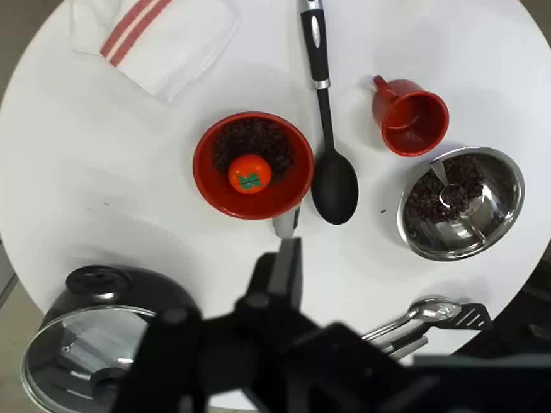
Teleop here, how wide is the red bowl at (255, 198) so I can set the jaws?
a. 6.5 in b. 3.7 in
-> a. 6.5 in
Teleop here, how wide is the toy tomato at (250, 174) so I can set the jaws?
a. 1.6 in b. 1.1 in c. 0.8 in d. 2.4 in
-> d. 2.4 in
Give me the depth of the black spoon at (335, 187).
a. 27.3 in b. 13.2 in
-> a. 27.3 in
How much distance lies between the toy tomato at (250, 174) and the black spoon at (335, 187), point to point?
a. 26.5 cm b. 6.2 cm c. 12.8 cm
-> c. 12.8 cm
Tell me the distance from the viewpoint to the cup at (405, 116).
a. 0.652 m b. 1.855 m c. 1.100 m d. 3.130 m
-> a. 0.652 m
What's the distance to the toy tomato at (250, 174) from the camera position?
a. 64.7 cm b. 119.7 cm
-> a. 64.7 cm
